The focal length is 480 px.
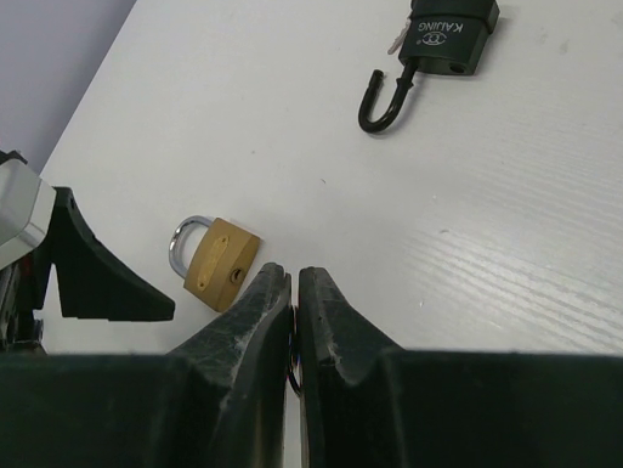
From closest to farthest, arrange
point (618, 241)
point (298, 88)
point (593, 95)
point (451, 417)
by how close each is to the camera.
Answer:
1. point (451, 417)
2. point (618, 241)
3. point (593, 95)
4. point (298, 88)

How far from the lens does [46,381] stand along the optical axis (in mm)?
32

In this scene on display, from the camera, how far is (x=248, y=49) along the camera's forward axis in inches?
18.97

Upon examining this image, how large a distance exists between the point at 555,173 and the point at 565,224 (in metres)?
0.031

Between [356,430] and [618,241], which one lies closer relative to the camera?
[356,430]

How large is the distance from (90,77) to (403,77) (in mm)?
584

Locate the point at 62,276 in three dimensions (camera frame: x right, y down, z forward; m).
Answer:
(-0.162, 0.028, 0.307)

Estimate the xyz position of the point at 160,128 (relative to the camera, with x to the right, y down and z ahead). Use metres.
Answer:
(-0.171, -0.120, 0.532)

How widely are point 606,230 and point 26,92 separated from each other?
0.739 m

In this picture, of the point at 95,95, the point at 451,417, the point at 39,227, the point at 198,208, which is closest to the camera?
the point at 451,417

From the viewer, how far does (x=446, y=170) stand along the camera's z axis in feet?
1.012

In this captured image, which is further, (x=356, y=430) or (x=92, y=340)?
(x=92, y=340)

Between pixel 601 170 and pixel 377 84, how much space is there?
168 millimetres

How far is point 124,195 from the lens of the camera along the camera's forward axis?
531 millimetres

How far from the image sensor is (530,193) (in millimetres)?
273

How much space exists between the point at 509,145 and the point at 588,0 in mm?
102

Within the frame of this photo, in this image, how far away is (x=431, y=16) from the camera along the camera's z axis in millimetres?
320

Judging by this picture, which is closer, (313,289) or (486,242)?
(313,289)

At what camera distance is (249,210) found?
40.4cm

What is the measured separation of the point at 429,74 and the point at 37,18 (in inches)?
23.33

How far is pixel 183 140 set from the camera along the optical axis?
0.498 metres

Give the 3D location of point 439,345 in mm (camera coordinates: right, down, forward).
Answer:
(73, 64, 277)

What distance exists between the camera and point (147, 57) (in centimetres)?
60.9
